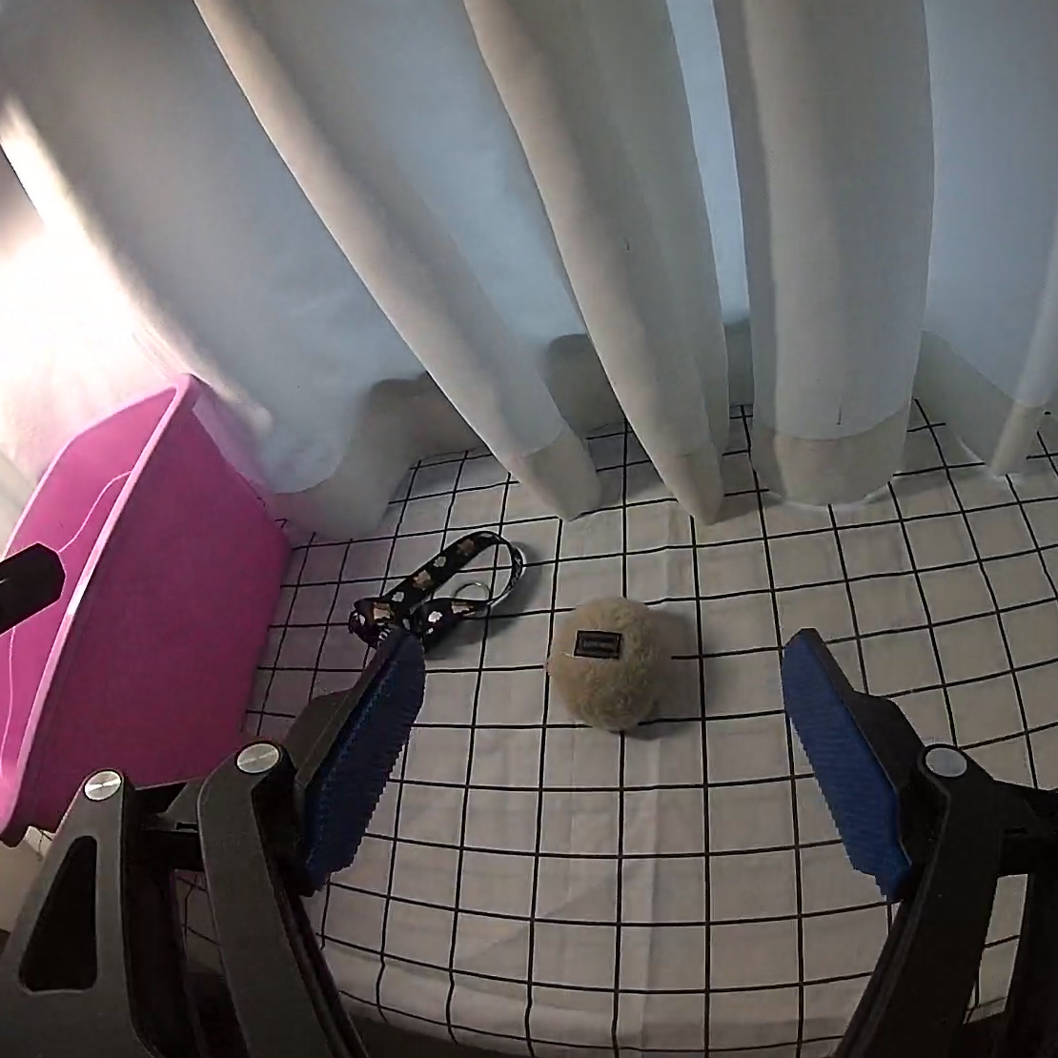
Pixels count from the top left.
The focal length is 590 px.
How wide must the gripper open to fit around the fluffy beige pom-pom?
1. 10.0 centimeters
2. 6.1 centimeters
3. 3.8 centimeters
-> 2. 6.1 centimeters
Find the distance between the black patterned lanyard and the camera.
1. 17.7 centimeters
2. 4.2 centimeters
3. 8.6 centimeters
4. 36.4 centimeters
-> 4. 36.4 centimeters
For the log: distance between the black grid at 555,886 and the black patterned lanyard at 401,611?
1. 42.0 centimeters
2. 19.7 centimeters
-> 2. 19.7 centimeters
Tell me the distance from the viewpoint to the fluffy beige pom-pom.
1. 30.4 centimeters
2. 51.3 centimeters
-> 1. 30.4 centimeters
